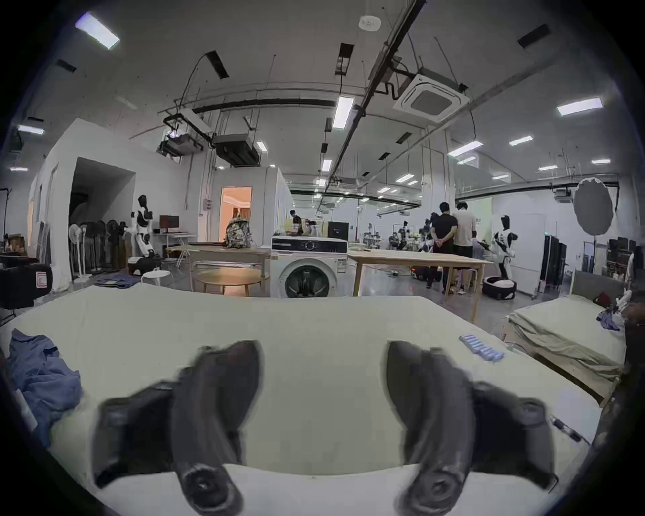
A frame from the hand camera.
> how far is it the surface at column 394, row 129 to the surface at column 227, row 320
8.18 metres
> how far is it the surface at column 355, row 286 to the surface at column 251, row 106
6.87 metres
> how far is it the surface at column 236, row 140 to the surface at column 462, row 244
5.91 metres
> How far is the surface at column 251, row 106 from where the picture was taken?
4.86 metres
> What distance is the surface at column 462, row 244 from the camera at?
2.80 metres
